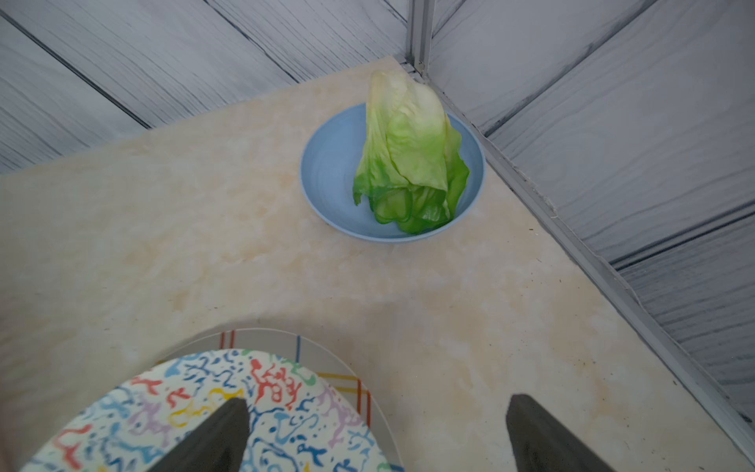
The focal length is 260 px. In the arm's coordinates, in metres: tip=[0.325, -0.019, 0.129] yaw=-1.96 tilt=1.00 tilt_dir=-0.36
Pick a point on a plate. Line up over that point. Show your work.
Plate: at (331, 156)
Where the gripper would land: (383, 409)
Gap right in the picture ≈ -0.053 m
Gap up in the picture ≈ 0.228 m
Picture right, in the arm's axes = (cos(yaw), sin(yaw)) = (cos(-1.96), sin(-1.96)) = (-0.379, -0.925)
Picture up, in the arm's axes = (-sin(yaw), cos(yaw)) = (0.925, -0.379)
Move = gap right · picture right + gap up · picture up = -0.053 · (-0.379, -0.925) + 0.228 · (0.925, -0.379) = (0.231, -0.037) m
New position = tip + move = (0.325, -0.019) + (0.231, -0.037) = (0.556, -0.056) m
Distance to move = √(0.231² + (-0.037)²) = 0.234 m
Lined up already (within 0.02 m)? 0.234 ≥ 0.02, so no
